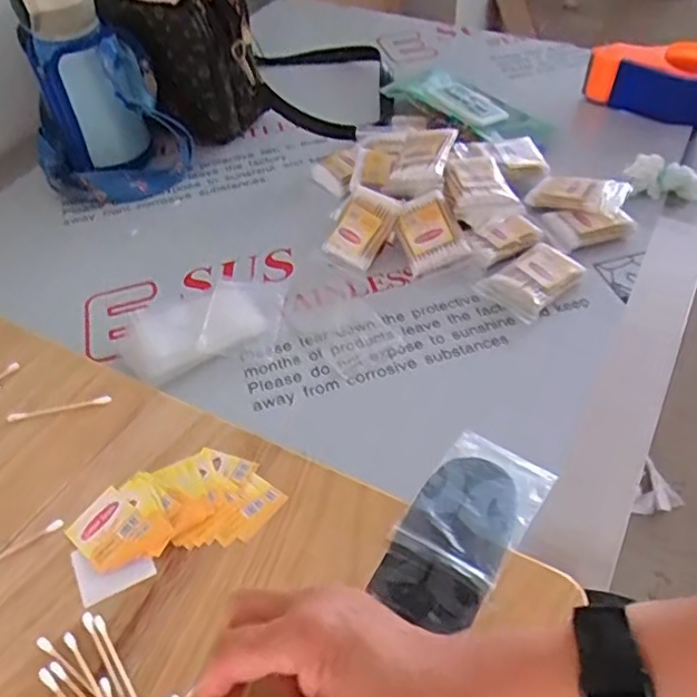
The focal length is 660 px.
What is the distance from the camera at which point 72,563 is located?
397mm

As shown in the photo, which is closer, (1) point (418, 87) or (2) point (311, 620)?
(2) point (311, 620)

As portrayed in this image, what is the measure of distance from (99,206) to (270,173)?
0.637ft

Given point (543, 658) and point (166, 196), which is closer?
point (543, 658)

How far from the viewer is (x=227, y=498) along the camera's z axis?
16.63 inches

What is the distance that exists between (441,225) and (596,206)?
6.24 inches

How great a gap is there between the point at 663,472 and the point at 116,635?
0.88 meters

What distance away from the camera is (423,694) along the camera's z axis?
0.923ft

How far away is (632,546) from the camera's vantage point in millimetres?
931

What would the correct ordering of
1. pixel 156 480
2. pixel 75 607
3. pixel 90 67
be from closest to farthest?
pixel 75 607
pixel 156 480
pixel 90 67

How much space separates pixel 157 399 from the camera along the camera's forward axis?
0.48 meters

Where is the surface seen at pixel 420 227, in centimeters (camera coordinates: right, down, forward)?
(7.0, -11.7, 64.3)

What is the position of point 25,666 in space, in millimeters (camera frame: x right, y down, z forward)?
(-175, 172, 358)

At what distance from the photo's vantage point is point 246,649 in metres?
0.29

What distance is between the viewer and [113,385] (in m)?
0.49

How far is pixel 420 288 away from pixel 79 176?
1.391ft

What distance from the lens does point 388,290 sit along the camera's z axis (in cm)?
62.5

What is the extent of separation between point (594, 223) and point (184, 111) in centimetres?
47.8

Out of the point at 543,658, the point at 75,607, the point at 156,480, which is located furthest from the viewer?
the point at 156,480

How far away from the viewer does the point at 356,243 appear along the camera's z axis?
0.64 meters

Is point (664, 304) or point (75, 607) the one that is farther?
point (664, 304)

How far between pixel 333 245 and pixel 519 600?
1.267 ft

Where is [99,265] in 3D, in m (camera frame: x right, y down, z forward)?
(-0.276, -0.092, 0.734)
